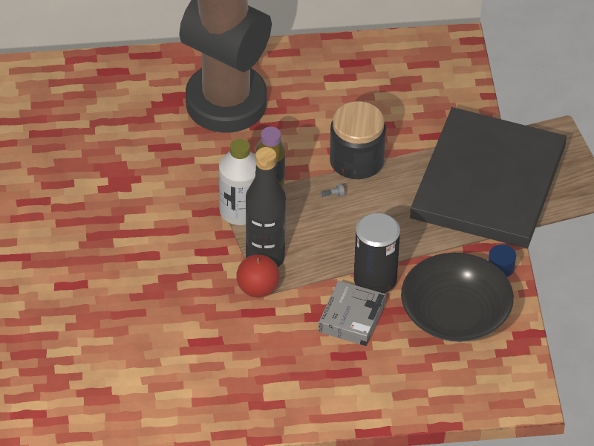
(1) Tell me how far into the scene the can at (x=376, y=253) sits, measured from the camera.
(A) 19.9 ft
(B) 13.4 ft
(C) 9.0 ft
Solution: (B)
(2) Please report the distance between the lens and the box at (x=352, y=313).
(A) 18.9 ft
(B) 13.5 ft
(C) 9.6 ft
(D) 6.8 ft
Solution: (B)
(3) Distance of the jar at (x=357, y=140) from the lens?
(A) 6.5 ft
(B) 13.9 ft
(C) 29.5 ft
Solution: (B)
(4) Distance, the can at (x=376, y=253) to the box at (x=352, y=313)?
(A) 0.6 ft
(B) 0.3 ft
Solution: (B)
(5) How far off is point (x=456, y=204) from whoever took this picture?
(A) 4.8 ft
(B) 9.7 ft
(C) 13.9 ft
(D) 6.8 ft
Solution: (C)
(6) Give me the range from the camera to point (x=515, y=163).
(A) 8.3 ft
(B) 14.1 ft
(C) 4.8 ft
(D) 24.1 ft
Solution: (B)
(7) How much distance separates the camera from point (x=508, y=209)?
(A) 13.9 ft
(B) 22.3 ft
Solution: (A)
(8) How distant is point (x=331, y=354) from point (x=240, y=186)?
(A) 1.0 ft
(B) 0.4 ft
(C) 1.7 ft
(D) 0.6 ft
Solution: (A)
